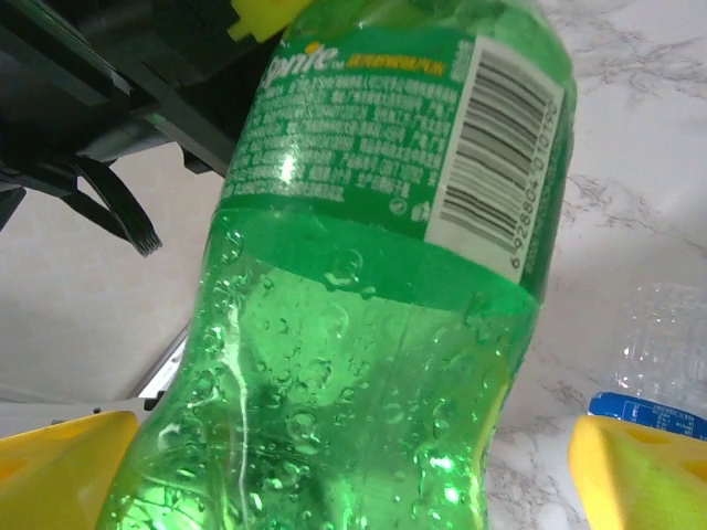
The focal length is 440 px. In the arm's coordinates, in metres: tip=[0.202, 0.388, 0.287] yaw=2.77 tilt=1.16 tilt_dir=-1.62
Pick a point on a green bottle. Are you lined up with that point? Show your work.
Green bottle: at (379, 248)
Going straight down, the gripper lands at: (356, 436)
Gap right in the image ≈ 0.029 m
Gap up in the image ≈ 0.016 m
Image right, in the arm's axes = (cos(yaw), sin(yaw)) = (cos(2.77), sin(2.77)) = (-0.932, 0.363)
Image up, in the arm's axes = (-sin(yaw), cos(yaw)) = (-0.363, -0.932)
Move = gap right × image right + gap up × image up = 0.029 × (-0.932, 0.363) + 0.016 × (-0.363, -0.932) = (-0.033, -0.004) m
New position = tip + move = (0.202, 0.388) + (-0.033, -0.004) = (0.169, 0.384) m
Distance to move = √((-0.033)² + (-0.004)²) = 0.033 m
Lined up (within 0.02 m)? 0.033 ≥ 0.02, so no
